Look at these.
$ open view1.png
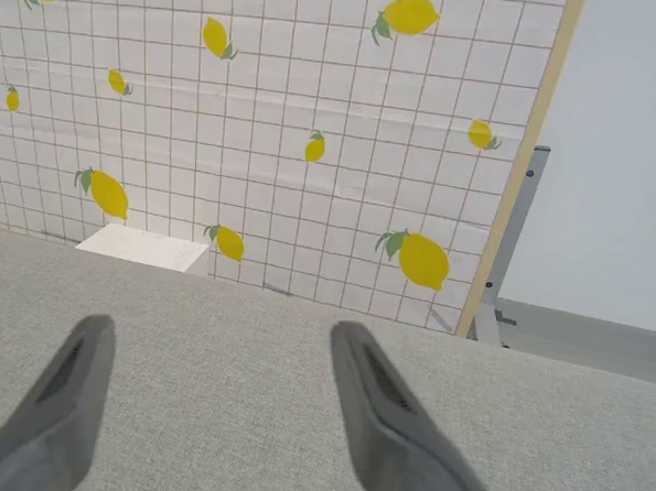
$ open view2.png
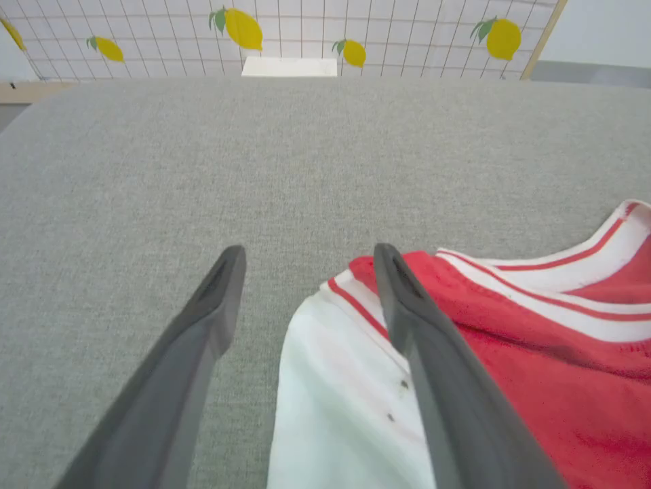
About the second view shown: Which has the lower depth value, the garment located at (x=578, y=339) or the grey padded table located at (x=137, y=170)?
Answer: The closer one is the garment.
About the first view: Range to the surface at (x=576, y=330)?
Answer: Roughly 114 cm.
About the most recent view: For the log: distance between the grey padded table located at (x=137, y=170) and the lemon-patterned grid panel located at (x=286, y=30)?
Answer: Somewhere around 65 cm.
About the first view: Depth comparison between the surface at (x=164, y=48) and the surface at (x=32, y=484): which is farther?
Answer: The surface at (x=164, y=48) is deeper.
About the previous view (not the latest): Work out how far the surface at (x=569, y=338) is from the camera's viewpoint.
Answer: Around 115 cm.
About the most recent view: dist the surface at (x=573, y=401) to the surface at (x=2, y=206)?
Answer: About 35 cm apart.
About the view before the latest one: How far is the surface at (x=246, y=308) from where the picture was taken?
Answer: About 43 cm.
